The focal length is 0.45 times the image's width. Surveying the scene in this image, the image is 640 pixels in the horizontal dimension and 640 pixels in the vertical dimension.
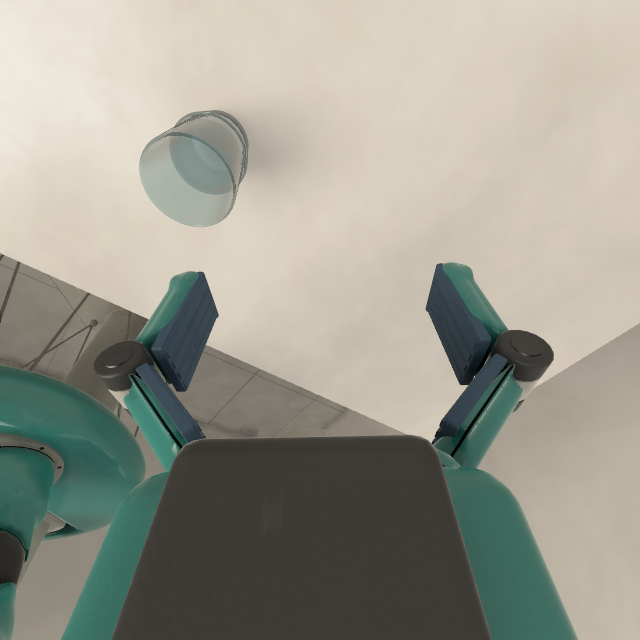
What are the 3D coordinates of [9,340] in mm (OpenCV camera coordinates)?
(-1452, 96, 1435)

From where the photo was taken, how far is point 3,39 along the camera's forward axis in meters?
0.309

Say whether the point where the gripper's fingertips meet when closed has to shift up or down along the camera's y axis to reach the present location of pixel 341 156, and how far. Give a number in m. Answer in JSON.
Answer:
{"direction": "up", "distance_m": 0.207}

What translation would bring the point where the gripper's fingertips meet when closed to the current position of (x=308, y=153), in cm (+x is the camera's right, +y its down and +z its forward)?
(-1.5, -20.7, 27.0)

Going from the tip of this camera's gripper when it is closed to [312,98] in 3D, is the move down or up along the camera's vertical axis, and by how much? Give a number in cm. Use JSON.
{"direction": "up", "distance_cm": 25.4}

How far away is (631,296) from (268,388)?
5.331ft

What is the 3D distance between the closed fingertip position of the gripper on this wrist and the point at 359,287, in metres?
0.418

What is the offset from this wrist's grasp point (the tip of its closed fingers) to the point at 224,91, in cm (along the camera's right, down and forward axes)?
(-11.1, -25.2, 22.1)

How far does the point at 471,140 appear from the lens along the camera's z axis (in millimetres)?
422

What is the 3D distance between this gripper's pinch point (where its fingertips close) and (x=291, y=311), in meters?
0.425

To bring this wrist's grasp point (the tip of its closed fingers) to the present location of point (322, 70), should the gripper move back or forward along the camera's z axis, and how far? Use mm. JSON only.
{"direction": "forward", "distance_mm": 220}

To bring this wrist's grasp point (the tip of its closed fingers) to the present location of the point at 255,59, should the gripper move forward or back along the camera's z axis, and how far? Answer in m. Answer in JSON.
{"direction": "forward", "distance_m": 0.207}

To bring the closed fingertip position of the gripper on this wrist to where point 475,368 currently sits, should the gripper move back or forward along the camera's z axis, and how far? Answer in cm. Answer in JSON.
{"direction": "back", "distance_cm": 3.3}

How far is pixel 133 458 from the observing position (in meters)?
0.605

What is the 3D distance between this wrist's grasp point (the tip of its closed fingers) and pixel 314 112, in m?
0.345

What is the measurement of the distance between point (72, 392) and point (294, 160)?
0.527 metres

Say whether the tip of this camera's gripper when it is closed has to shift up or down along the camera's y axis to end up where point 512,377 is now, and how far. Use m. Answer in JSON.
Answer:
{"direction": "down", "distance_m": 0.030}

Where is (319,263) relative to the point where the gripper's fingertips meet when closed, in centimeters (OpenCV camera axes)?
(-0.1, -8.0, 37.1)

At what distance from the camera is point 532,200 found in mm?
487
